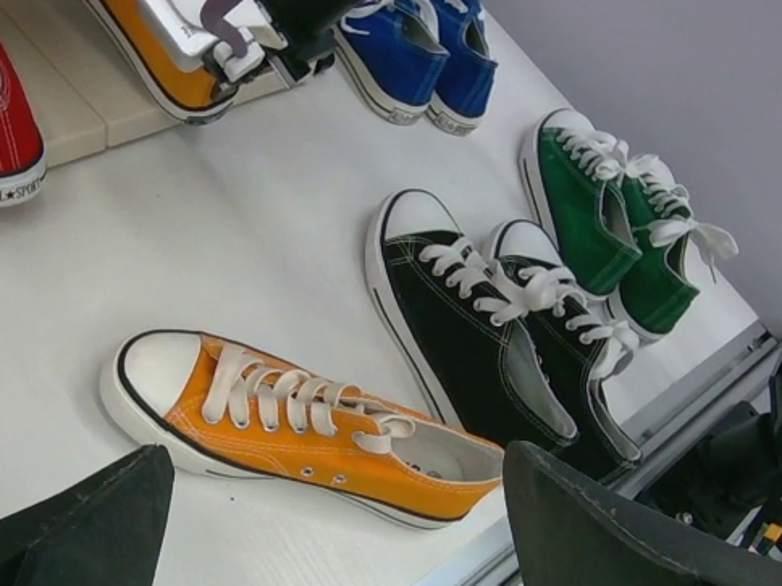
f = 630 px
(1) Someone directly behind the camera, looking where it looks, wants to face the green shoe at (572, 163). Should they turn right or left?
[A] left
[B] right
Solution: [B]
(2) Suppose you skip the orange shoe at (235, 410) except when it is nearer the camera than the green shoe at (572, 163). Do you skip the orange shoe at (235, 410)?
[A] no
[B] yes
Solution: [A]
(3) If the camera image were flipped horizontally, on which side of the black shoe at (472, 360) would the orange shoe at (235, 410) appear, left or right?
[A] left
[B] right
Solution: [B]
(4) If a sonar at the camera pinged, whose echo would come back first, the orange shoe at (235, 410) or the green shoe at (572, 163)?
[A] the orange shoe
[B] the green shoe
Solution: [A]
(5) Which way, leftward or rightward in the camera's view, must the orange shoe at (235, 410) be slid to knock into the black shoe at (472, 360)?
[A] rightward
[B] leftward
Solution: [A]
